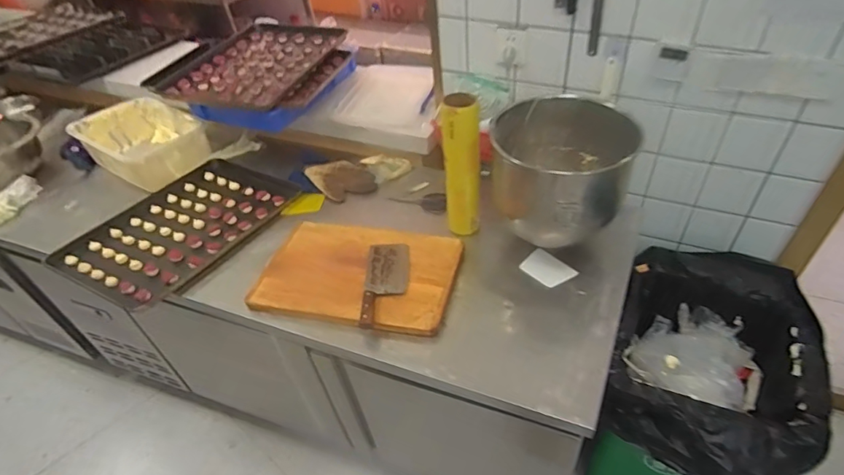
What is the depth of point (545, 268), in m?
1.224
